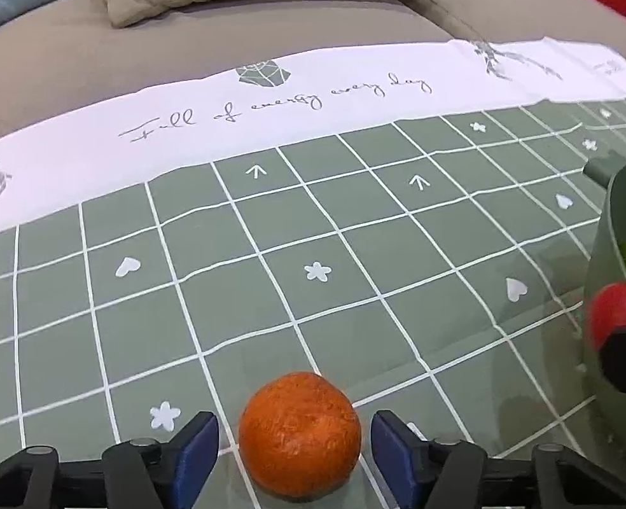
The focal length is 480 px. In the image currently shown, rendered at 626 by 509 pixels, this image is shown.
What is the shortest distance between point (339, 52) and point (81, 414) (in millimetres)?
413

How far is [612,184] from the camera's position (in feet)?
0.617

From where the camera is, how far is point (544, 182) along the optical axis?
1.050 feet

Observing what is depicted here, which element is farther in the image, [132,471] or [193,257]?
[193,257]

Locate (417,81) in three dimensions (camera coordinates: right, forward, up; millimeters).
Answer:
(99, 422, 165)

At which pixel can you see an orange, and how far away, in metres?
[299, 433], 0.153 metres

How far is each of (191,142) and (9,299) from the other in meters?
0.173

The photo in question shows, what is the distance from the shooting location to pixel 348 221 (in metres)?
0.281

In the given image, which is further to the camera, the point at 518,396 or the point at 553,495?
the point at 518,396

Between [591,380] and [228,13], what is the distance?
1.769ft

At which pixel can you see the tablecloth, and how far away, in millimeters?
(229, 297), 239 millimeters

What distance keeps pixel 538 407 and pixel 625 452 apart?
55 millimetres

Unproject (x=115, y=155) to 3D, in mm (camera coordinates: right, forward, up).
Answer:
(-148, 332, 78)

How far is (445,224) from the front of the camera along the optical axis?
0.281m

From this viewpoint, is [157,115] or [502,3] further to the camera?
[502,3]

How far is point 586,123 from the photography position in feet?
1.305

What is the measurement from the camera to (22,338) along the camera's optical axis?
217 millimetres

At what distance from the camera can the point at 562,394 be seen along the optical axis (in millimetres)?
204

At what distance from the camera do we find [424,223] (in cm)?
28.2
